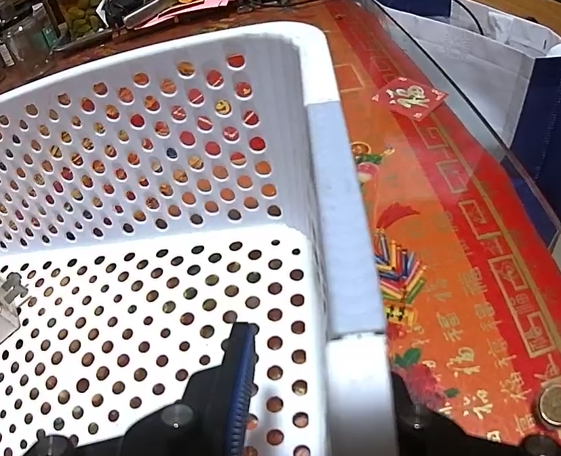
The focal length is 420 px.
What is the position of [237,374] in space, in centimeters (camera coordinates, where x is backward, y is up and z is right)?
(-9.7, -3.6, -1.1)

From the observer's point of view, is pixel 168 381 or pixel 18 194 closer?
pixel 168 381

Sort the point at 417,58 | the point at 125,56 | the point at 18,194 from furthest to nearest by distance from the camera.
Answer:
the point at 417,58 > the point at 18,194 > the point at 125,56

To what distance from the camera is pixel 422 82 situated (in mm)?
350

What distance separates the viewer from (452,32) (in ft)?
1.38

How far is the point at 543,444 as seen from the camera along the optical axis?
0.211ft

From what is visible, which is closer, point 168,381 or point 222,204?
point 168,381

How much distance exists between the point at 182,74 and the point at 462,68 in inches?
15.28

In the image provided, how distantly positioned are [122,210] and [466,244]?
0.687ft

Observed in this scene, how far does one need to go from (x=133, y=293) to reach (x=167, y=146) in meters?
0.09

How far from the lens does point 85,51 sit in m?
0.54

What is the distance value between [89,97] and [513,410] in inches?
10.23

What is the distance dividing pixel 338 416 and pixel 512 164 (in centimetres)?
27.0

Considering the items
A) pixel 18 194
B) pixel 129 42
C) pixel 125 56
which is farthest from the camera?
pixel 129 42

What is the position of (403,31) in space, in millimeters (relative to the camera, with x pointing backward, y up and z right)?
(-416, 220, 137)

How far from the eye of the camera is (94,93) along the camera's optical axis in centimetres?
18.6

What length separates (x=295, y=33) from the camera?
155 millimetres

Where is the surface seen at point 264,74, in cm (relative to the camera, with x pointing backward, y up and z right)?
(-17.4, 6.7, -0.7)

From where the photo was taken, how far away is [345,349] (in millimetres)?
70

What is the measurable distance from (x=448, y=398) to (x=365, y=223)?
0.450 feet

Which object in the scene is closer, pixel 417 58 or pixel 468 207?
pixel 468 207

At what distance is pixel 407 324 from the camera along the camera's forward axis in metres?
0.21

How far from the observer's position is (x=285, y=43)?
15.9 cm
